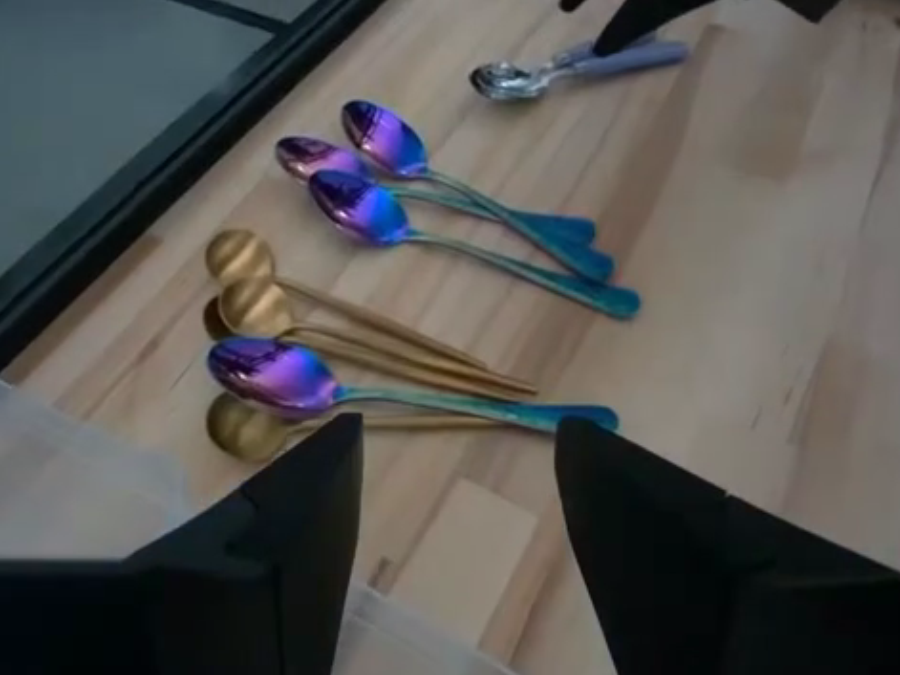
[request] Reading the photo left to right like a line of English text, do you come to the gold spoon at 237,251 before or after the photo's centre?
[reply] before
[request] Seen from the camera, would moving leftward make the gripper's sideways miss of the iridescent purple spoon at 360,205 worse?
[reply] no
